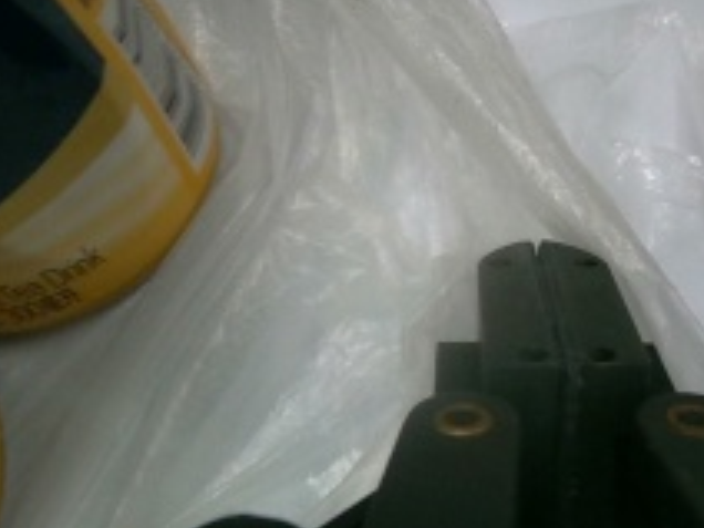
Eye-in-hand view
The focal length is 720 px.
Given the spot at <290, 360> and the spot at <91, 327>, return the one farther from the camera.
the spot at <91, 327>

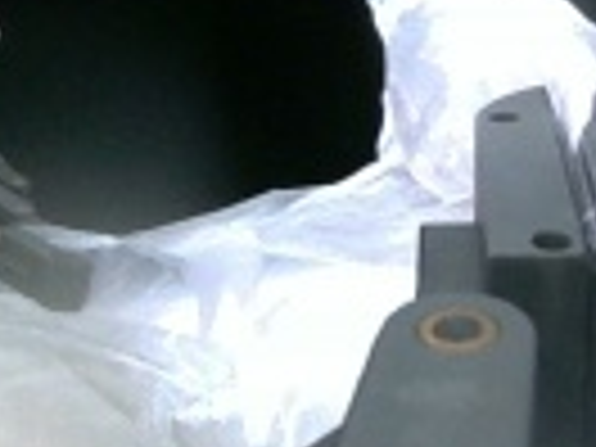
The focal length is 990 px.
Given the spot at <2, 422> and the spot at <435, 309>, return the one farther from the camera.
the spot at <2, 422>

